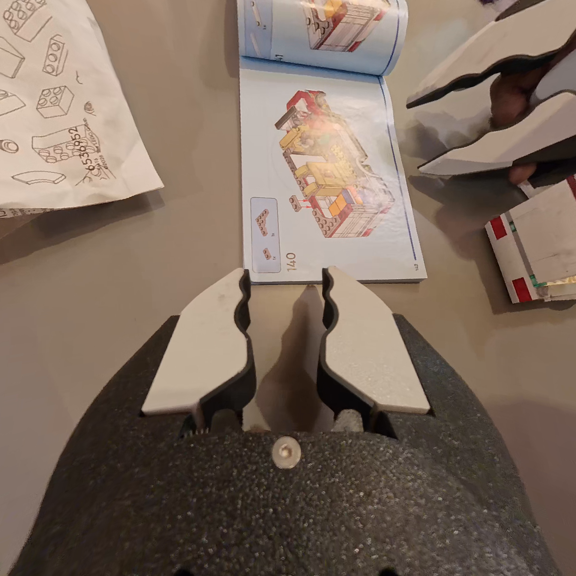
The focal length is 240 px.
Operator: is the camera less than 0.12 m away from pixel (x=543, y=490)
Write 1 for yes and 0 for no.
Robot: 0
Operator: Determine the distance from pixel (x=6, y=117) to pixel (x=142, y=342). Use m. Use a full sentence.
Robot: The Euclidean distance from pixel (x=6, y=117) to pixel (x=142, y=342) measures 0.132 m.
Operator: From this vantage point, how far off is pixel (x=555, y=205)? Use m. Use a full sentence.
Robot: Looking through the camera, pixel (x=555, y=205) is about 0.147 m away.
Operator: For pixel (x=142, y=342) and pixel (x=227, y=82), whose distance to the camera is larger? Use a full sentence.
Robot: As for pixel (x=142, y=342) and pixel (x=227, y=82), the farther away is pixel (x=227, y=82).
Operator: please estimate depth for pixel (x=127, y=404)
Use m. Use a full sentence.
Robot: The picture puts pixel (x=127, y=404) at a depth of 0.062 m.
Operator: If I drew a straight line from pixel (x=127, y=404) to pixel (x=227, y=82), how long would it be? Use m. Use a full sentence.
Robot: The estimated distance from pixel (x=227, y=82) to pixel (x=127, y=404) is 0.233 m.
